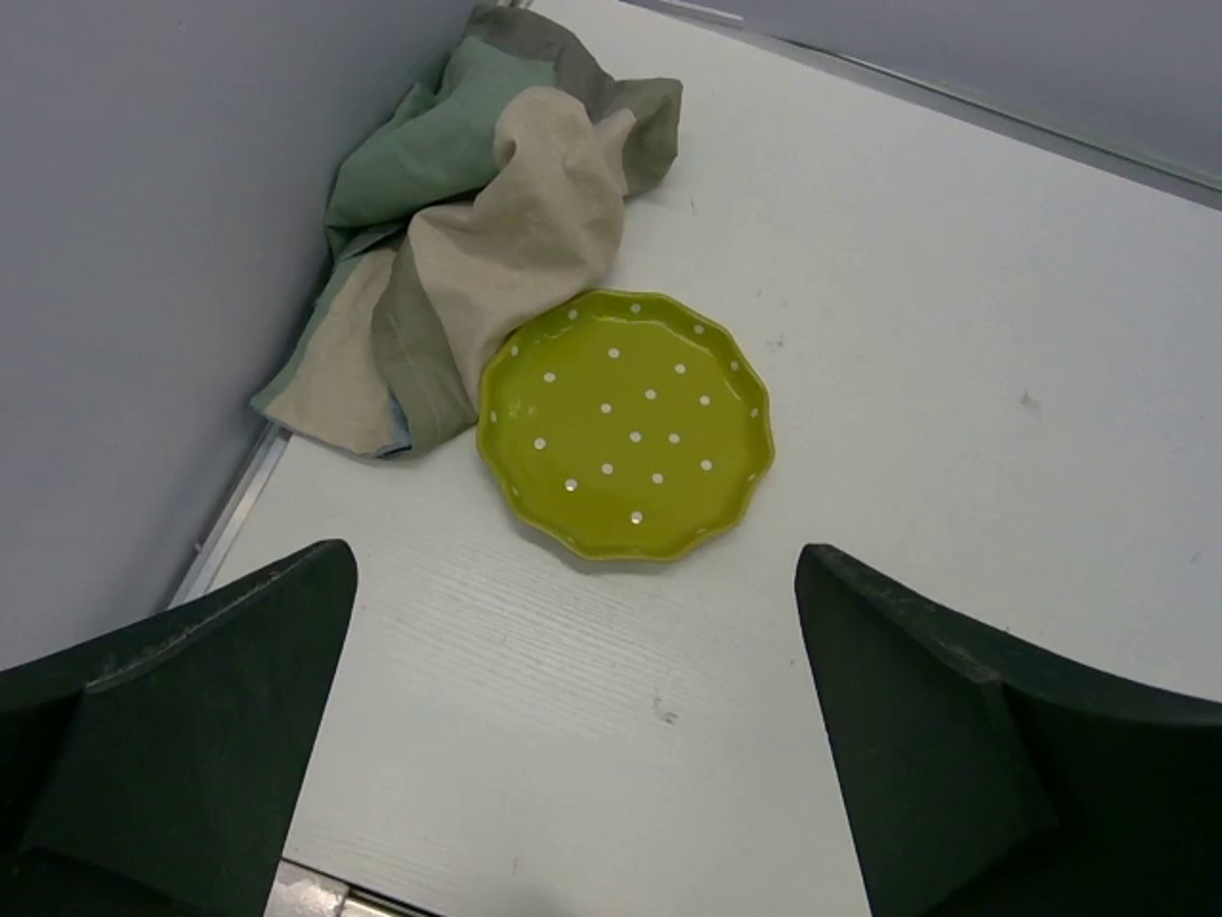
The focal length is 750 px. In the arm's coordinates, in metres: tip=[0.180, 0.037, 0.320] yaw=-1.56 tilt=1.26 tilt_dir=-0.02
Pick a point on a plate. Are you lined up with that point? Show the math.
Plate: pixel (625, 426)
Where the gripper would land if it went straight down: (537, 692)
Error right in the image ≈ 0.051 m
Error up in the image ≈ 0.170 m
Image right, in the arm's axes = (cos(yaw), sin(yaw)) = (cos(-1.56), sin(-1.56)) = (0.011, -1.000)
Image up, in the arm's axes = (-sin(yaw), cos(yaw)) = (1.000, 0.011)
Move = error right · image right + error up · image up = 0.051 · (0.011, -1.000) + 0.170 · (1.000, 0.011) = (0.171, -0.049) m
Target = tip + move = (0.180, 0.037) + (0.171, -0.049) = (0.351, -0.012) m
Length of the move = √(0.171² + (-0.049)²) = 0.178 m
Lined up (within 0.02 m)? 0.178 ≥ 0.02, so no
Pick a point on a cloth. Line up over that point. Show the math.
Cloth: pixel (480, 230)
Where the gripper would land if it went straight down: (537, 692)
Error right in the image ≈ -0.049 m
Error up in the image ≈ 0.274 m
Image right, in the arm's axes = (cos(yaw), sin(yaw)) = (cos(-1.56), sin(-1.56)) = (0.011, -1.000)
Image up, in the arm's axes = (-sin(yaw), cos(yaw)) = (1.000, 0.011)
Move = error right · image right + error up · image up = -0.049 · (0.011, -1.000) + 0.274 · (1.000, 0.011) = (0.273, 0.052) m
Target = tip + move = (0.180, 0.037) + (0.273, 0.052) = (0.453, 0.089) m
Length of the move = √(0.273² + 0.052²) = 0.278 m
Lined up already (within 0.02 m)? 0.278 ≥ 0.02, so no
